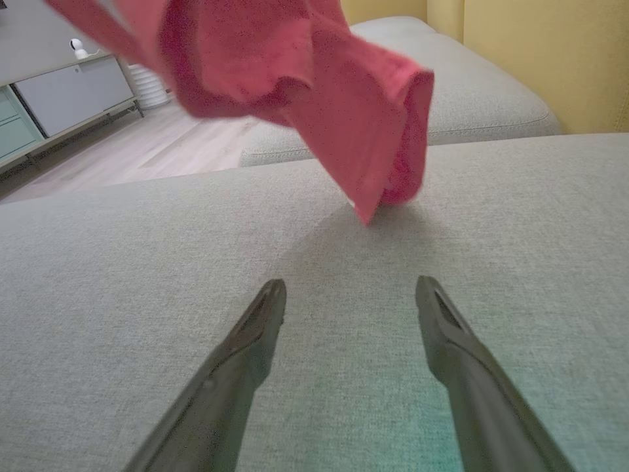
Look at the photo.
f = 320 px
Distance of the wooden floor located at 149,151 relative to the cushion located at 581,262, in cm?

approx 220.1 cm

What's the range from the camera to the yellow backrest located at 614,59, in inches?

I'd say 16.0 in.

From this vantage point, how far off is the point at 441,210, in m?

Depth: 0.234 m.

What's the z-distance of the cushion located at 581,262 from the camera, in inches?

The depth is 6.6 in.

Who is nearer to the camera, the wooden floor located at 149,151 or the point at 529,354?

Should be the point at 529,354.

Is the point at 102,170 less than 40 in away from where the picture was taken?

No.

